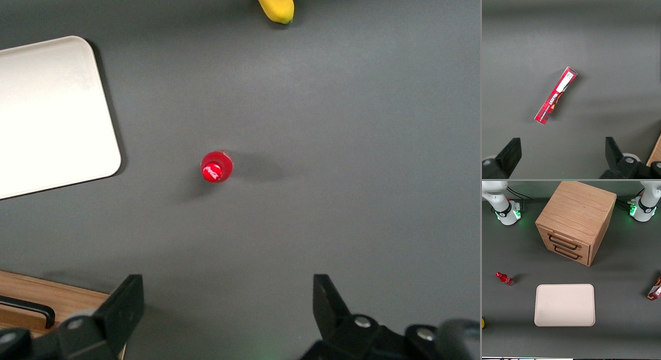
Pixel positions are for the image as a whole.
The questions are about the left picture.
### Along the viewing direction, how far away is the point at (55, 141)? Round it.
0.57 m

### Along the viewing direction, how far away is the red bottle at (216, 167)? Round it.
0.42 m

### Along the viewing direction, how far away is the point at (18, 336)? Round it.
0.10 m

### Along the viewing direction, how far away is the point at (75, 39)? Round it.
0.55 m

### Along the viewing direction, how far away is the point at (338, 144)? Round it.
0.59 m

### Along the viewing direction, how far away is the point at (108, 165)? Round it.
0.58 m

